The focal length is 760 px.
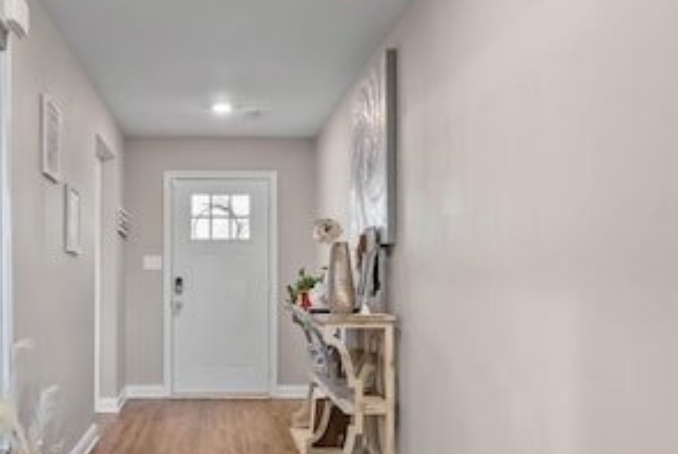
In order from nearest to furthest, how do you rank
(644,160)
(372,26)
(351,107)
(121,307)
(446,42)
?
1. (644,160)
2. (446,42)
3. (372,26)
4. (351,107)
5. (121,307)

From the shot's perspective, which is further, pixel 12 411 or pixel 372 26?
pixel 372 26

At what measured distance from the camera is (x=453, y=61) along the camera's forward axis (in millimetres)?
2931

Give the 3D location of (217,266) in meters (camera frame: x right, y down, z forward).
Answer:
(-1.05, 0.34, 6.48)

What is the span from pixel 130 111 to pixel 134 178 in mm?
1006

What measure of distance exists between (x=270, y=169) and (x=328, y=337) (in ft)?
10.6

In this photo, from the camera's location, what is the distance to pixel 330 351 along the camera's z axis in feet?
14.3

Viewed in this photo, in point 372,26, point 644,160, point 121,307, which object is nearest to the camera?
point 644,160

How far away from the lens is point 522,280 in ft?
7.46

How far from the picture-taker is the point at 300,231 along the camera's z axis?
6601 mm

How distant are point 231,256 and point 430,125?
142 inches

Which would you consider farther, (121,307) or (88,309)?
(121,307)

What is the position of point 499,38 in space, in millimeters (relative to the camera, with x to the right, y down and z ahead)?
(472, -571, 2481)

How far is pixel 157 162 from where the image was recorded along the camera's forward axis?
642 cm

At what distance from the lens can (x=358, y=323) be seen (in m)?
3.58

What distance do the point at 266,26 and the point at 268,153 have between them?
115 inches

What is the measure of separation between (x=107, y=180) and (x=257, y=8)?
9.03 feet

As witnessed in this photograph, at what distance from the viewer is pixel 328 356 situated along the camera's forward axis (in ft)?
14.2

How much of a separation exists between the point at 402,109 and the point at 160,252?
3.33 m

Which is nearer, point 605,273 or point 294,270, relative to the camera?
point 605,273

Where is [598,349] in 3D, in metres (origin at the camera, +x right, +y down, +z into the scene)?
(0.57, 0.28, 1.81)

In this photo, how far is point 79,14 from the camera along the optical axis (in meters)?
3.45

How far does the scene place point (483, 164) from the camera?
260 centimetres
